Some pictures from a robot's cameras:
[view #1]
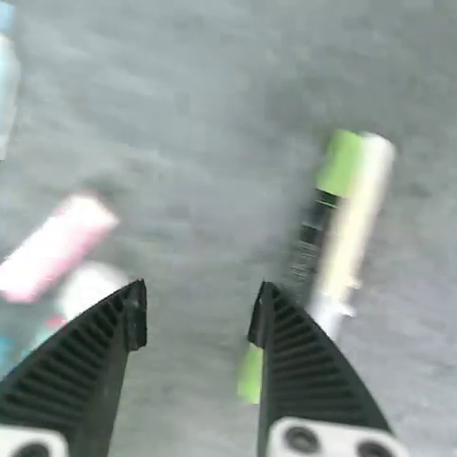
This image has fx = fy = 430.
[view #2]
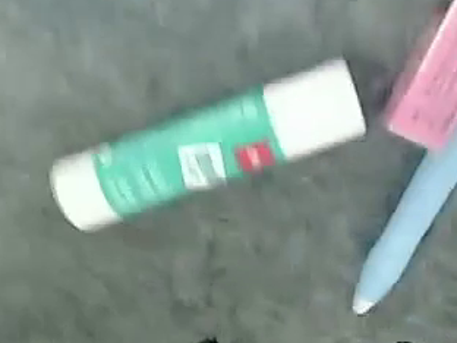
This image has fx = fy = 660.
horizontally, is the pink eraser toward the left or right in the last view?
right

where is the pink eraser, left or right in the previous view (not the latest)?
left

